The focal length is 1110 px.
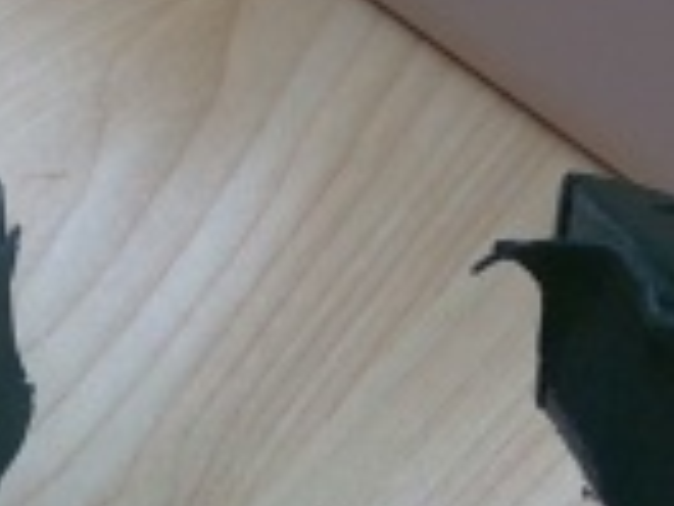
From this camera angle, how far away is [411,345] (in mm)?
217

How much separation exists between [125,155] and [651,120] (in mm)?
104

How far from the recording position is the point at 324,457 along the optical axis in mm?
202

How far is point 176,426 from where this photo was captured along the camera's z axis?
7.83 inches

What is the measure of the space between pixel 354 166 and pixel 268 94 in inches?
0.97

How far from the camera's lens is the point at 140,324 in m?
0.207

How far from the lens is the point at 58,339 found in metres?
0.202

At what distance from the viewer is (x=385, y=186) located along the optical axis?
0.233 meters

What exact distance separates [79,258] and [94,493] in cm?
4.7

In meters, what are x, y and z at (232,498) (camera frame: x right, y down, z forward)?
(-0.019, 0.044, 0.195)

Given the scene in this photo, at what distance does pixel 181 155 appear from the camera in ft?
0.744

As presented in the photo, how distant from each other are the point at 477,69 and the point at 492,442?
0.273 ft

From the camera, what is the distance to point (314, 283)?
21.9 cm

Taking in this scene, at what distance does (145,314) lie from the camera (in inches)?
8.19

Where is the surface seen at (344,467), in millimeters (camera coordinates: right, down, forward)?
(1, 39, 202)

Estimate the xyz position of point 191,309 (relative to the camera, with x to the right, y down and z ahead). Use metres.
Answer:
(-0.028, 0.011, 0.211)
